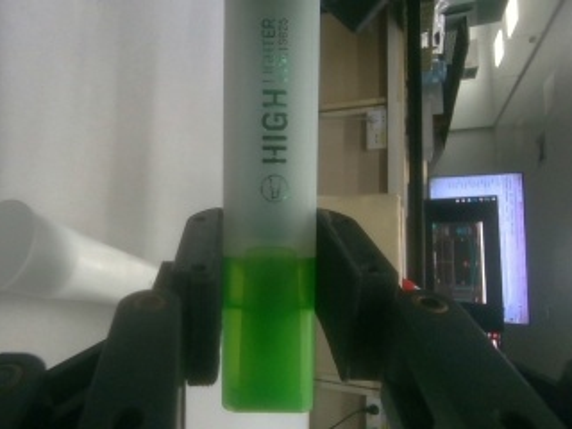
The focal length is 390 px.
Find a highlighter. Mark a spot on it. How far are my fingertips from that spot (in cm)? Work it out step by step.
Where the fingertips would meet: pixel (264, 237), depth: about 11.2 cm
Highlighter: pixel (272, 25), depth: about 7.9 cm
Ahead = object depth - fingertip depth = 7.9 - 11.2 = -3.3 cm
Right of the fingertips: about -0.1 cm
Down from the fingertips: about -4.5 cm
Total distance = sqrt(ahead^2 + right^2 + down^2) = sqrt((-3.3)^2 + (-0.1)^2 + (-4.5)^2) = 5.6 cm
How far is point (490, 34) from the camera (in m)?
3.637
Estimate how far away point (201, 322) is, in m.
0.070
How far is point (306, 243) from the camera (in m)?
0.082
